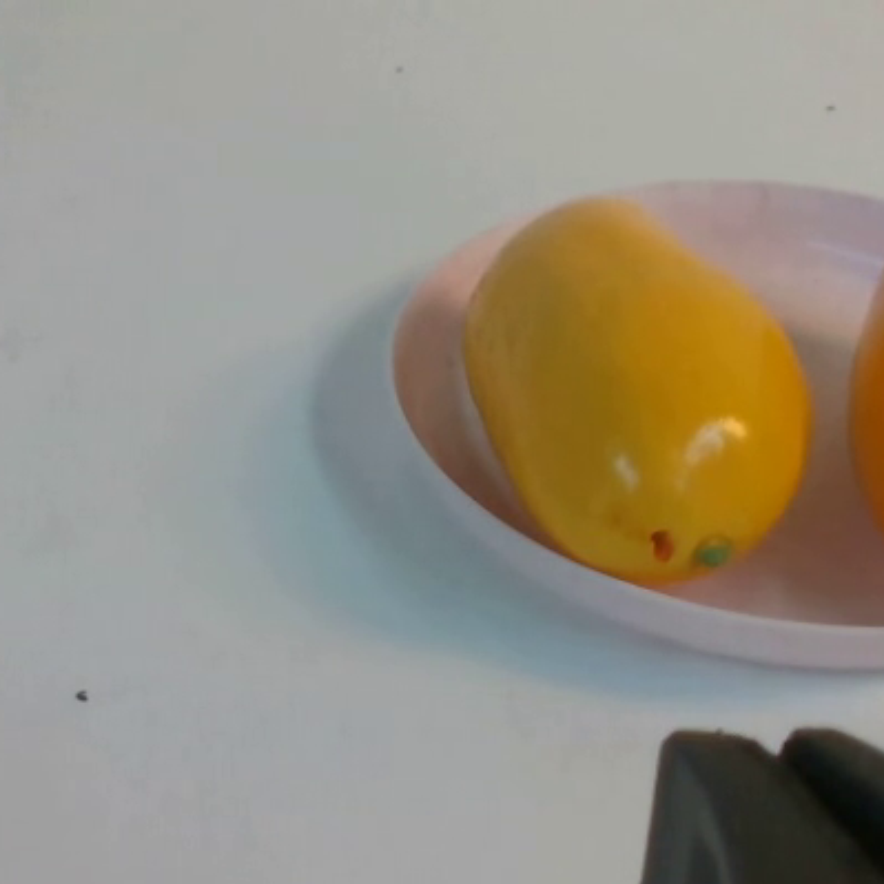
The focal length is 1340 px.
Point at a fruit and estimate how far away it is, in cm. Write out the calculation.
Location: (634, 413)
Edge pixels: (514, 489), (753, 294)
Size in pixels = sqrt((753 - 514)^2 + (489 - 294)^2) = 308 px
Real size: about 6.5 cm
Distance = focal length * real size / size in pixels = 1340 * 6.5 / 308 = 28.3 cm
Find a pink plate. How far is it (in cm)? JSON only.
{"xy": [785, 632], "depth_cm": 27.2}
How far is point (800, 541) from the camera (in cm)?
30.7
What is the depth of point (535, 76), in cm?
50.6
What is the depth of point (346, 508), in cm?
32.7
